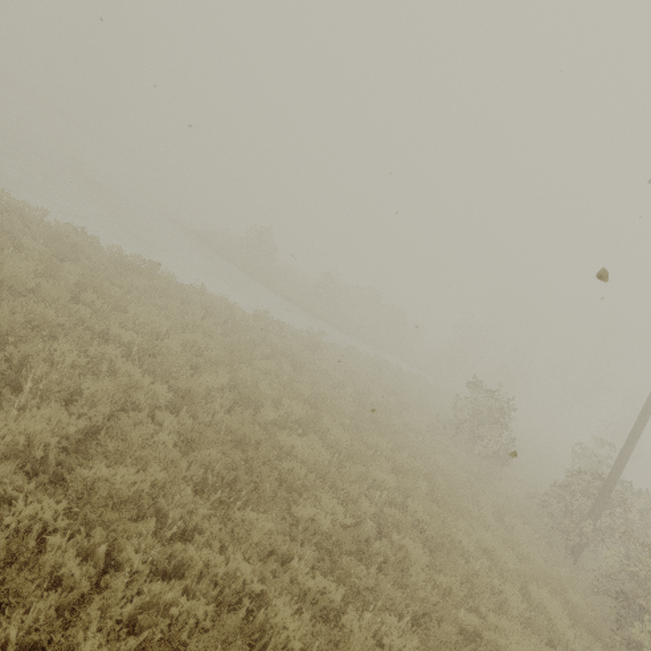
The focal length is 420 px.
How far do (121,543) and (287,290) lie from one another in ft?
76.4

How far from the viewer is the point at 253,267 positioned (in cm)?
2732

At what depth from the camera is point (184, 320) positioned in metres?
11.5

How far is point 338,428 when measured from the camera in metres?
10.4

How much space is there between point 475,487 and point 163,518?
32.4 ft

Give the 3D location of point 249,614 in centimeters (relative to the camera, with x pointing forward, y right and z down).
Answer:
(475, -84, 327)

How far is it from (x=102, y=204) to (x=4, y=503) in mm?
20234

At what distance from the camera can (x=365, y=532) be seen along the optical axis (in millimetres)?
7103

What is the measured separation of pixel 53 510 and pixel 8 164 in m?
19.2

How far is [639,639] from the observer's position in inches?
278

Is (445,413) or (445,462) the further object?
(445,413)

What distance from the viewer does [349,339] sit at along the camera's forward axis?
26.2 metres

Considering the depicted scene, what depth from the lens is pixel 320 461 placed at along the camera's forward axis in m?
7.70

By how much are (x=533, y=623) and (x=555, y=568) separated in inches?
119

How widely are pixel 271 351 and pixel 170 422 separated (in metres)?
6.33

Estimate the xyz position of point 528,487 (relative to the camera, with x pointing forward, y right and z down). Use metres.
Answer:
(14.49, 7.37, 5.89)

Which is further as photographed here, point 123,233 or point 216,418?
point 123,233

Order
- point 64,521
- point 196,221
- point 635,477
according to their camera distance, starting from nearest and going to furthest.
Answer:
point 64,521
point 196,221
point 635,477

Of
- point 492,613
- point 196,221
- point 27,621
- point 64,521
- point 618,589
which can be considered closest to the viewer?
point 27,621

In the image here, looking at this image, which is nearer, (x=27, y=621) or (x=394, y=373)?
(x=27, y=621)

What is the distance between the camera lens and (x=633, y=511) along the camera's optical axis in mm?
11305
